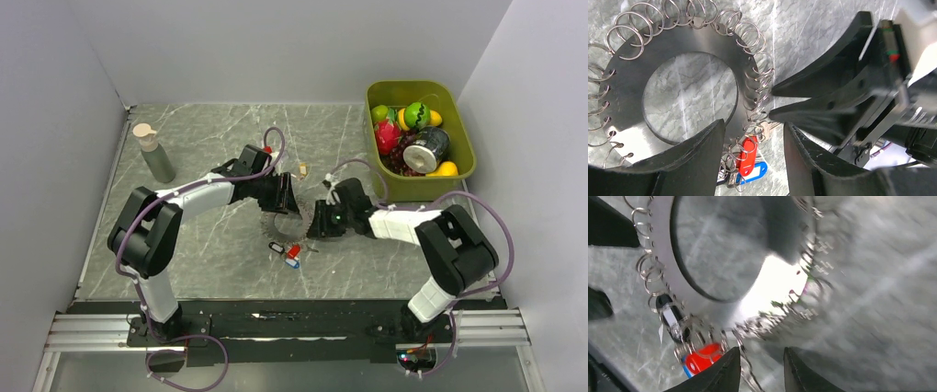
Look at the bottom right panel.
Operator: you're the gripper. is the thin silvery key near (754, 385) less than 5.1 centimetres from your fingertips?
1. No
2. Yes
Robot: 2
